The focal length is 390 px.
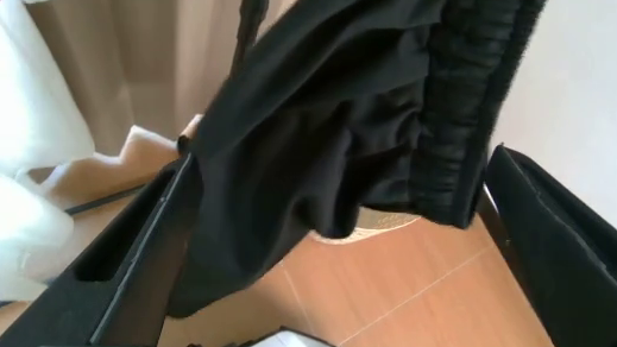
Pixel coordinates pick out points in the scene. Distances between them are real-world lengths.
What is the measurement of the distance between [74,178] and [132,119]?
23.3 centimetres

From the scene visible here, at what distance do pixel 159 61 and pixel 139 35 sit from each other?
8.3cm

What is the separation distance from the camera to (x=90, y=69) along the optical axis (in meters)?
0.762

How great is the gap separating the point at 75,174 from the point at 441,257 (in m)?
1.210

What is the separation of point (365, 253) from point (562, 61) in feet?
2.703

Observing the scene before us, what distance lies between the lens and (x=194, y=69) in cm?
99.8

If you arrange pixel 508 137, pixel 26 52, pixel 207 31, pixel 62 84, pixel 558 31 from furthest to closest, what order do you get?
pixel 508 137
pixel 558 31
pixel 207 31
pixel 62 84
pixel 26 52

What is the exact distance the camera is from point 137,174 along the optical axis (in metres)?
1.164

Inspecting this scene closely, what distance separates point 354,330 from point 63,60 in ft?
3.340

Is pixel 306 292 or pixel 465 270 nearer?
pixel 306 292

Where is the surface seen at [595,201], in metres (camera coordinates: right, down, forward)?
(0.844, 0.082, 1.099)

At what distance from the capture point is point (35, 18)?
1.786ft

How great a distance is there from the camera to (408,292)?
128.1cm

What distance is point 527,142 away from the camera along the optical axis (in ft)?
4.054

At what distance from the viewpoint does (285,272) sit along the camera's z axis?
1189mm

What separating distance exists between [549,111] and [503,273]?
0.625 m

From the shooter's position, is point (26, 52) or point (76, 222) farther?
point (76, 222)

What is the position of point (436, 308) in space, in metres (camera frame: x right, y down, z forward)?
(0.439, 0.457, 1.288)

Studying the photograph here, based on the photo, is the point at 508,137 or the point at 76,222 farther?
the point at 508,137

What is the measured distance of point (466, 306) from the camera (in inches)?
51.95

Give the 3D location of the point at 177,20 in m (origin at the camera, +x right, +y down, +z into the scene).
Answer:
(-0.252, -0.298, 0.761)

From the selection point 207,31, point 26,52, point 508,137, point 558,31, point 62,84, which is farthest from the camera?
point 508,137

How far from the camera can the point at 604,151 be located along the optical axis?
104.3 centimetres
